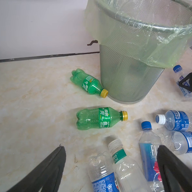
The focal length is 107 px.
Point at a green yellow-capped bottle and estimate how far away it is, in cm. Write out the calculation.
Position in the image: (99, 118)
Edge pixels: (77, 120), (127, 115)
Span in the image = sqrt((127 - 77)^2 + (120 - 115)^2) = 50 px
Actual span: about 15.5 cm
Distance from the camera = focal length * actual span / span in the image = 107 * 15.5 / 50 = 33.2 cm
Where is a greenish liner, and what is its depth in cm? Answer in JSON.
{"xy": [162, 41], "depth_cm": 19.7}
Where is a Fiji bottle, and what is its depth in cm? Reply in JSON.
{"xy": [149, 149], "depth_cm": 29.1}
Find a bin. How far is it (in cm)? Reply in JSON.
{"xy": [129, 79], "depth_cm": 31.9}
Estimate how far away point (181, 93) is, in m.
0.486
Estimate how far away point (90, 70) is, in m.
0.513
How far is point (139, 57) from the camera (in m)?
0.237
